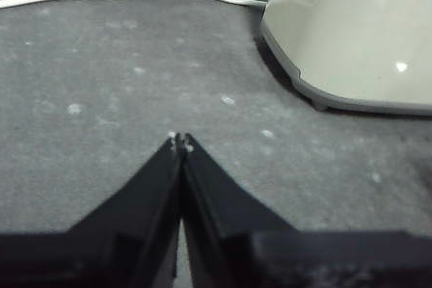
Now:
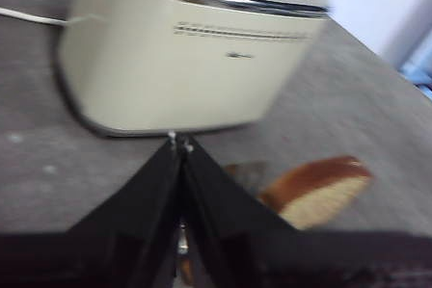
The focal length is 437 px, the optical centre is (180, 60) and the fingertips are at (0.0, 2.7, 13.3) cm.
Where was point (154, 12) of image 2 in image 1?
out of view
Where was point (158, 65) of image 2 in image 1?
[402, 10]
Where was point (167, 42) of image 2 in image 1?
out of view
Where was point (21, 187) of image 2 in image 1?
[241, 146]
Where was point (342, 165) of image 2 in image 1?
out of view
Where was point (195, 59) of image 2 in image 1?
out of view
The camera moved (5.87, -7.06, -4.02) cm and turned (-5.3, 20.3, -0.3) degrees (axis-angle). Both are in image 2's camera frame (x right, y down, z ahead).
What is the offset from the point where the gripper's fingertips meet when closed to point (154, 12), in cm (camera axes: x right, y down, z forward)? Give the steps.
Same point in image 1: out of view, so can't triangulate
Depth: about 34.8 cm
Right of the camera = (x - centre x) * depth / focal length = (154 - 180) * 34.8 / 437 = -2.1 cm
Down from the camera = (y - centre y) * depth / focal length = (12 - 60) * 34.8 / 437 = -3.8 cm
Offset = (right, down, depth) - fingertips = (-2.1, -3.8, 34.8) - (0.0, 2.7, 13.3) = (-2.1, -6.5, 21.5) cm
Between the fingers? no
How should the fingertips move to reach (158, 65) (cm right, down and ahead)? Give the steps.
Same point in image 1: (402, 10)
Lens distortion: small
Corrected for the turn = (402, 10) rotated by (5.3, -20.3, 0.3) degrees = (233, -24)
Shift in y = -24 - 65 = -89 px
Pixels from centre = -24 - 60 = -84 px
Depth = (focal length * move down - pixels from centre * move ahead) / shift = (437 * (-7.06) - (-84) * (-4.02)) / (-89) = (-3085.22 - 337.68) / (-89) = -3422.9 / (-89) = 38.5 cm
Right of the camera = (x - centre x) * depth / focal length = (158 - 180) * 38.5 / 437 = -1.9 cm
Down from the camera = (y - centre y) * depth / focal length = (65 - 60) * 38.5 / 437 = 0.4 cm
Offset = (right, down, depth) - fingertips = (-1.9, 0.4, 38.5) - (0.0, 2.7, 13.3) = (-1.9, -2.3, 25.2) cm
Between the fingers? no
